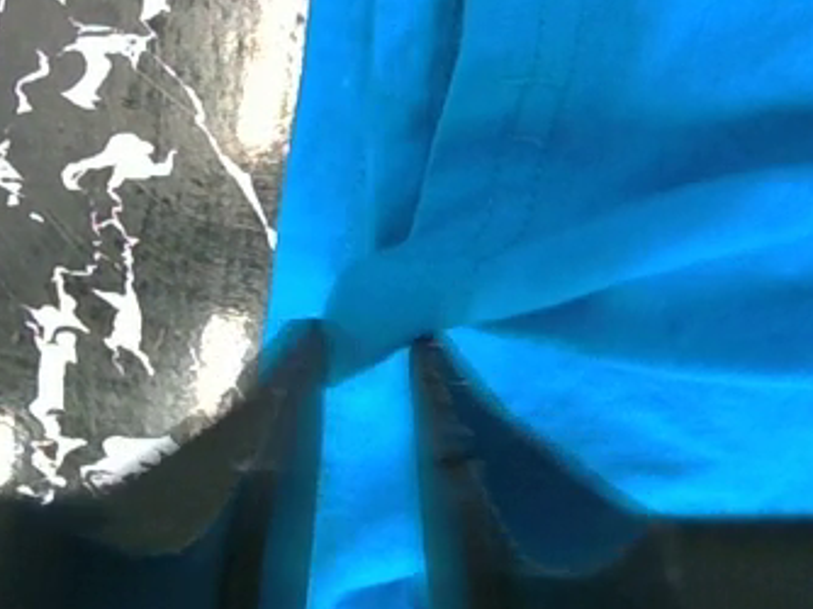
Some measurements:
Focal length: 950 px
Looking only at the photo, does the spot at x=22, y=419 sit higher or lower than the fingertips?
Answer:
Lower.
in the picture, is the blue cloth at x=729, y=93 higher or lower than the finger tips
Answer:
Higher.
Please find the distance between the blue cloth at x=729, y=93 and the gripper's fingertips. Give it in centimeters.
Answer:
Roughly 6.7 centimeters.
